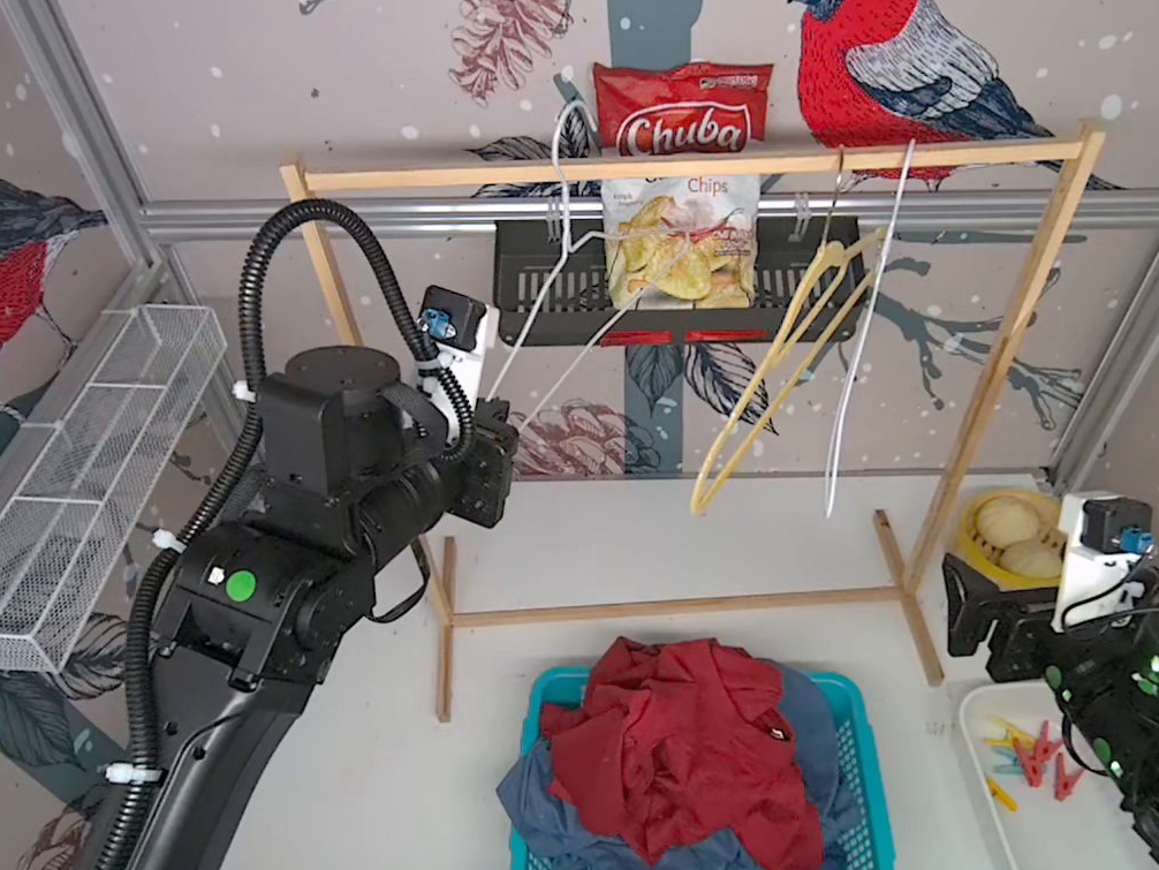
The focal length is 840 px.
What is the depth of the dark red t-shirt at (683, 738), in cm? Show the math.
True size: about 18.4 cm
Opposite edges: (683, 640), (683, 837)
Apparent size = 837 - 640 = 197 px
Distance from the camera = focal length * true size / apparent size = 840 * 18.4 / 197 = 78.5 cm
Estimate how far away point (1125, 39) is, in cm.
84.3
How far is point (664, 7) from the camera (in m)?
0.830
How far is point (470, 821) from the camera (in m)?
0.902
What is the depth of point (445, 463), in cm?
52.2
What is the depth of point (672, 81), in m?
0.859
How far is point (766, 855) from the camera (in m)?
0.771
